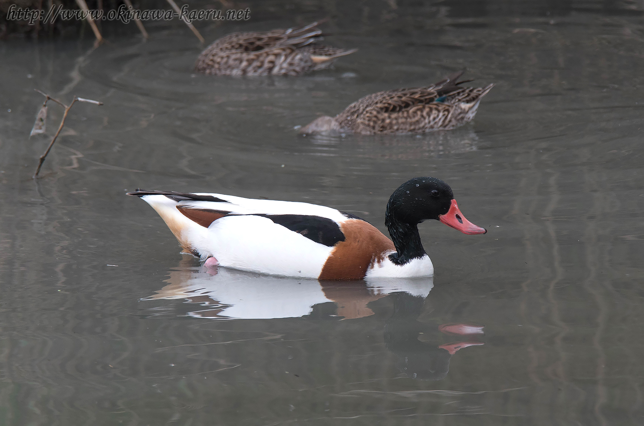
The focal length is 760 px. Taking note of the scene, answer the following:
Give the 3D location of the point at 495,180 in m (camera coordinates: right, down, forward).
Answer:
(1.56, -0.29, 6.82)

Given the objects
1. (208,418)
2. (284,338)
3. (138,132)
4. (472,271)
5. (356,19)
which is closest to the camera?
(208,418)

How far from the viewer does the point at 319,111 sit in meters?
9.36

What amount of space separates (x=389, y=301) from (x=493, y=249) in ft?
3.47

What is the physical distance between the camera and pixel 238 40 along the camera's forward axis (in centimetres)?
1112

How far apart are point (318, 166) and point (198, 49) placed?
571 cm

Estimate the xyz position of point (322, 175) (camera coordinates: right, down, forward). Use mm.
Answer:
(5, -351, 7074)

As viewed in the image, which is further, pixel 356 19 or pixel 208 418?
pixel 356 19

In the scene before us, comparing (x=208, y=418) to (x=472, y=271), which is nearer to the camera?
(x=208, y=418)

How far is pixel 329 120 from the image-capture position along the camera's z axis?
8289mm

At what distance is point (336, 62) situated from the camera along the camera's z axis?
11.8 meters

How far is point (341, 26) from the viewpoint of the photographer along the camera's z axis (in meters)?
13.5

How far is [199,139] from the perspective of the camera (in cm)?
807

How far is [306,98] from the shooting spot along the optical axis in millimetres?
9891

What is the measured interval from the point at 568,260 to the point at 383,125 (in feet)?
12.2

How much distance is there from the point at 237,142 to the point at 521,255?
368 centimetres

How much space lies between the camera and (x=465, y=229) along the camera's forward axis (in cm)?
498

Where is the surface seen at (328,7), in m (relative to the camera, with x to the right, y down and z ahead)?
(0.13, -3.95, 14.62)

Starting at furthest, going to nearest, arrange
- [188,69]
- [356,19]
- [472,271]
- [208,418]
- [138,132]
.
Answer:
1. [356,19]
2. [188,69]
3. [138,132]
4. [472,271]
5. [208,418]

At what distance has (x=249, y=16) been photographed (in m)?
14.4

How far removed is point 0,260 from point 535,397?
3659 mm

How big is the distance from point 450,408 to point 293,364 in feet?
2.84

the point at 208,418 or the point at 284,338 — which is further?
the point at 284,338
